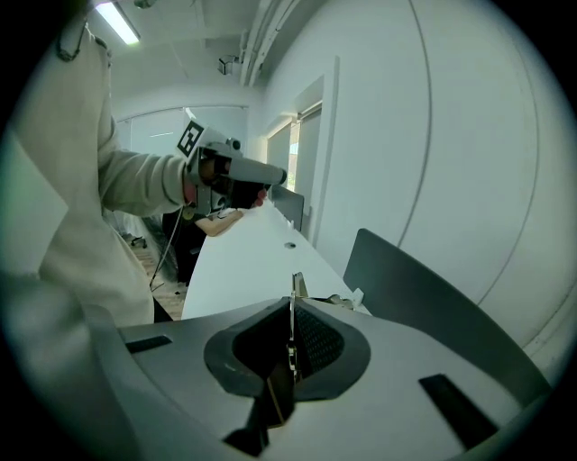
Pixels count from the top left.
Pixel (205, 149) has a depth from the camera of 6.3 in.
Pixel (200, 284) has a depth from the camera of 18.0 in.
Pixel (306, 150) has a depth from the camera of 46.4 in.
